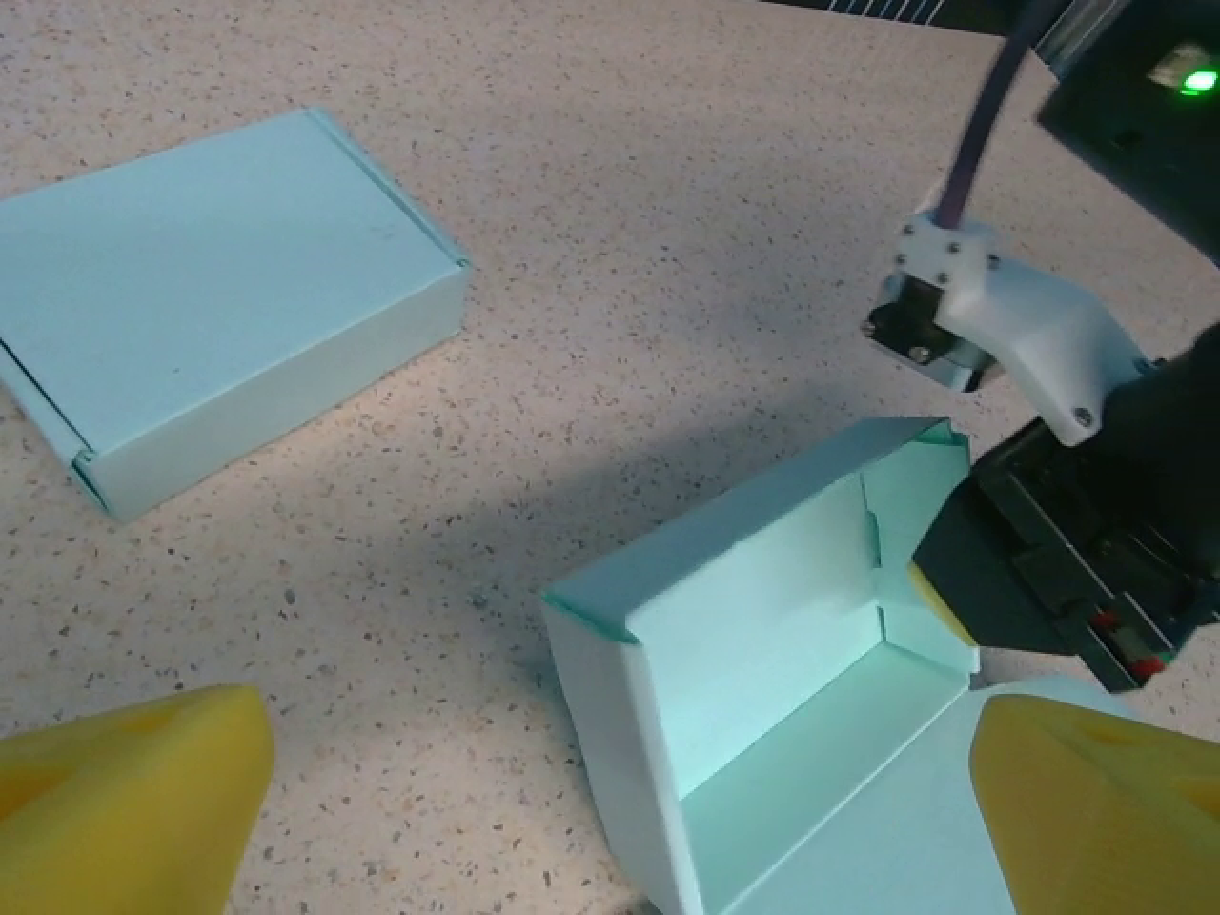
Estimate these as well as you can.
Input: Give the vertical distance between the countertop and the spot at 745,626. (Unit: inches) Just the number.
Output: 1.3
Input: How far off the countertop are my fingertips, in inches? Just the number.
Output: 6.7
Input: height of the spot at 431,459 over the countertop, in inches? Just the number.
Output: 0.0
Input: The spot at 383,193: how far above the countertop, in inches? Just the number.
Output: 1.7
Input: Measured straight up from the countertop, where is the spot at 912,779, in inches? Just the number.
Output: 1.0
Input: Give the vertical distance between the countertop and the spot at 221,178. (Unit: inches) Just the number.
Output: 1.7
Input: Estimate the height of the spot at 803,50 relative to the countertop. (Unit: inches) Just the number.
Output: 0.0
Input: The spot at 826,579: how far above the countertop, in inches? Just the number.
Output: 1.3
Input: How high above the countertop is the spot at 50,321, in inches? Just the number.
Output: 1.6
